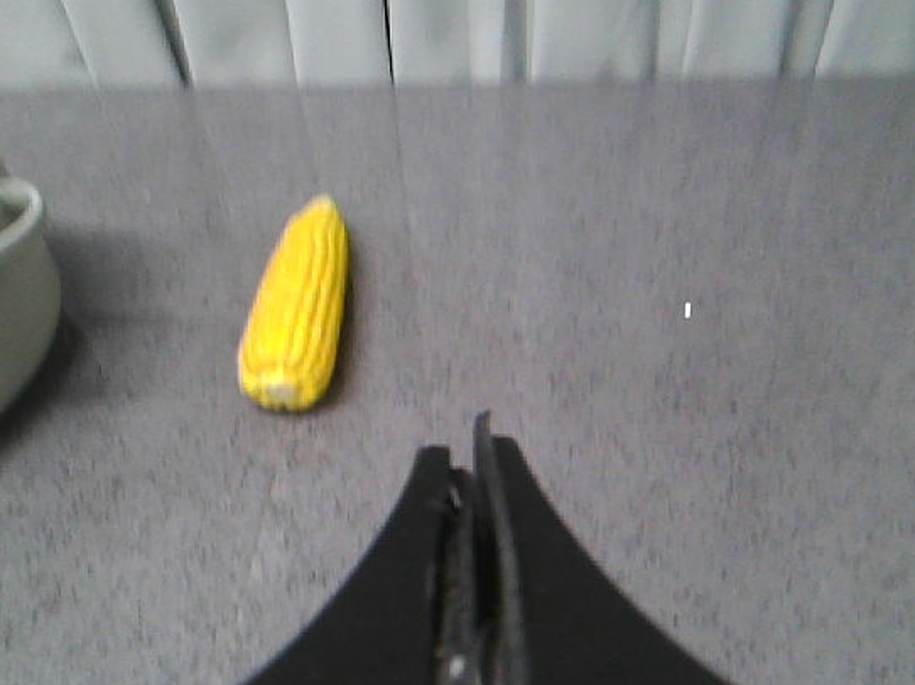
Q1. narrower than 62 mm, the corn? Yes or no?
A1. Yes

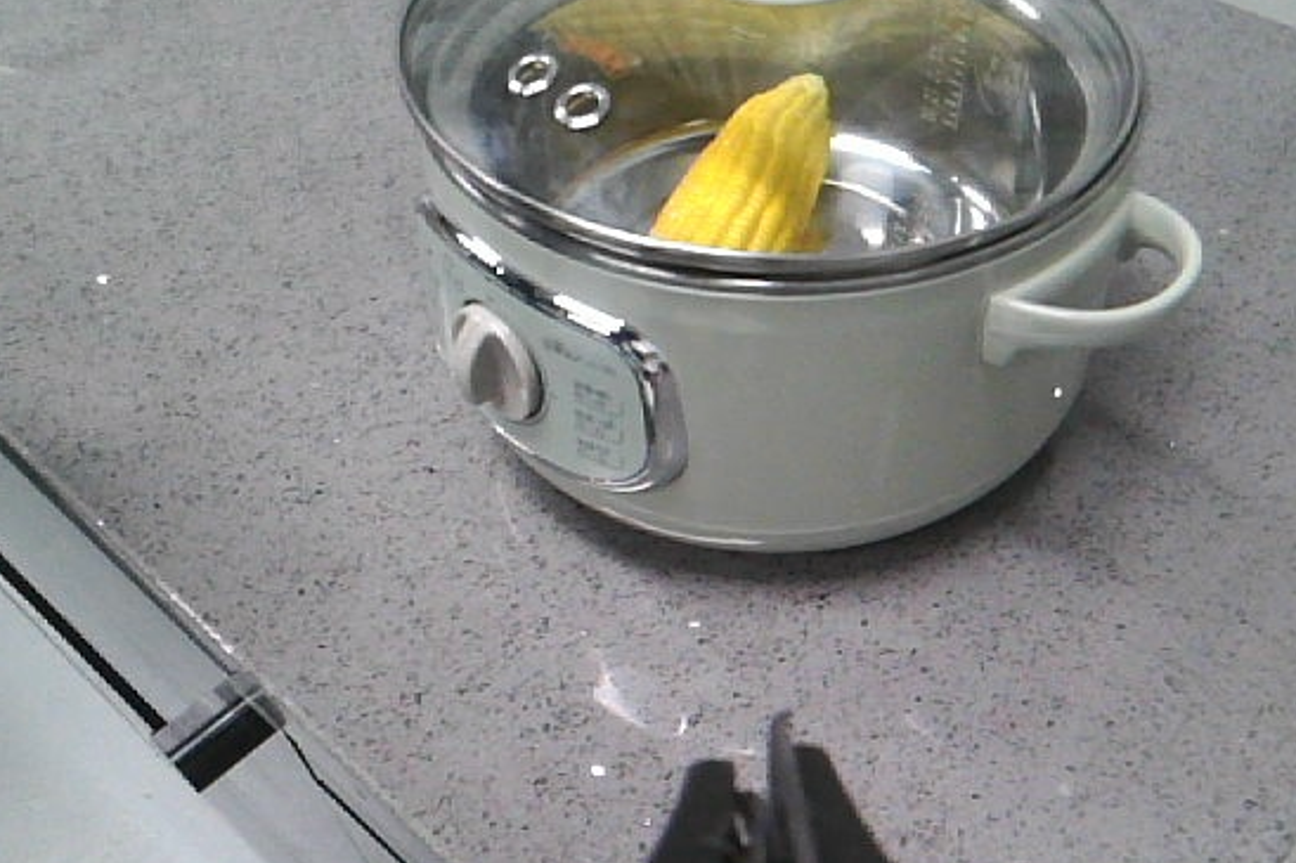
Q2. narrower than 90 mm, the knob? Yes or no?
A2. Yes

